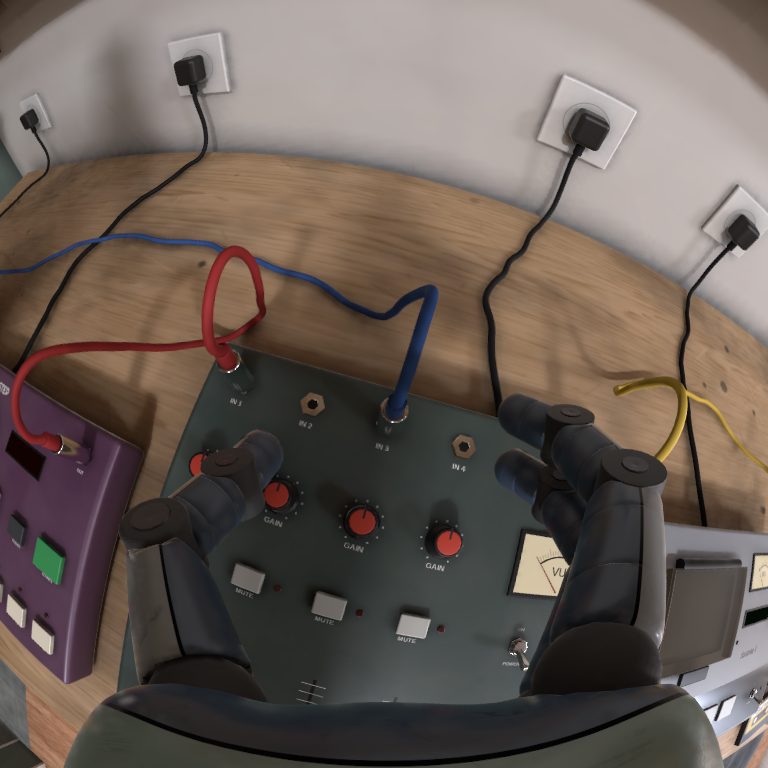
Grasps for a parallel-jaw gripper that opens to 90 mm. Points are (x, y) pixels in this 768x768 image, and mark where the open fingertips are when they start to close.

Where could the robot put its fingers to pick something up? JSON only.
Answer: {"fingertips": [[358, 486], [365, 557]]}

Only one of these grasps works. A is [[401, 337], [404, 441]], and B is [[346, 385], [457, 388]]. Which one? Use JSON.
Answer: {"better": "B", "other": "finger_hits_object"}

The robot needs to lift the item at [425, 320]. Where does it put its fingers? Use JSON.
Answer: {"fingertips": [[380, 351], [441, 370]]}

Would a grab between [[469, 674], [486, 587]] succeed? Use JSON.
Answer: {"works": false, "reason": "misses"}

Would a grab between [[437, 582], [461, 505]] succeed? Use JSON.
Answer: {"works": true}

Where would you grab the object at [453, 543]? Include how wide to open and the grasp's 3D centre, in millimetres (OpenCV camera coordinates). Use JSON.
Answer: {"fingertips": [[432, 578], [449, 505]], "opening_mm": 40, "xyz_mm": [30, 82, 167]}

